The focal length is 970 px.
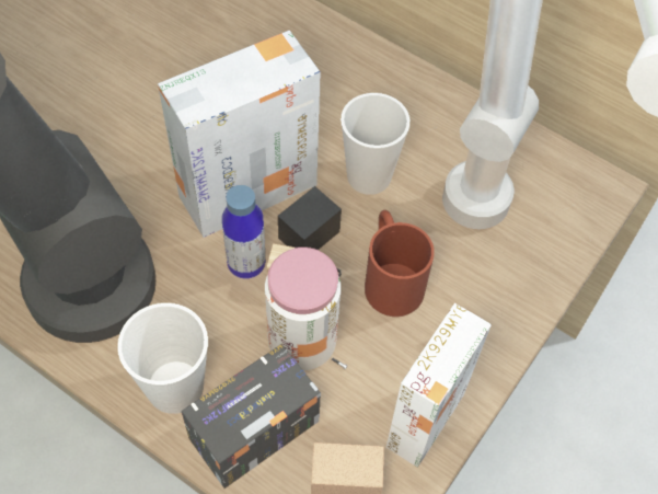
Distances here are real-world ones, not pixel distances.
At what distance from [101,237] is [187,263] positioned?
0.199 m

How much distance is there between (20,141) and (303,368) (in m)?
0.396

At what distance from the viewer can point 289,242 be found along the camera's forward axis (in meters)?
1.112

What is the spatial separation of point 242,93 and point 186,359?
0.946 ft

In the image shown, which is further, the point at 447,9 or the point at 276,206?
the point at 447,9

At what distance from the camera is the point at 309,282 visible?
93.7cm

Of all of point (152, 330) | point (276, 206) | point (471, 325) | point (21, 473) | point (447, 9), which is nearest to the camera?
point (471, 325)

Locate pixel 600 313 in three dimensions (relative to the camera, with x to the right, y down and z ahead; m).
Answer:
(0.525, 0.129, 1.875)

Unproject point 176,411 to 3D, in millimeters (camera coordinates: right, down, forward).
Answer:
(-158, 171, 1012)

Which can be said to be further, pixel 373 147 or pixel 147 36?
pixel 147 36

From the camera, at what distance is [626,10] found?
121.1cm

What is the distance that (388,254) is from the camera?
1.093 m

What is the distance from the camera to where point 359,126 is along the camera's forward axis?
1.138 m

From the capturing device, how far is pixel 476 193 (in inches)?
43.65

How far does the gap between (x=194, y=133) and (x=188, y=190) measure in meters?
0.128

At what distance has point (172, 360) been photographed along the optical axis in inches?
41.03

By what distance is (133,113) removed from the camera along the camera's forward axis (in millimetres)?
1218

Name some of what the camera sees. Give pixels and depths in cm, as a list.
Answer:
- bottle [243, 233]: 102.1 cm
- jar [303, 306]: 92.3 cm
- block [310, 221]: 108.5 cm
- cup [165, 355]: 103.0 cm
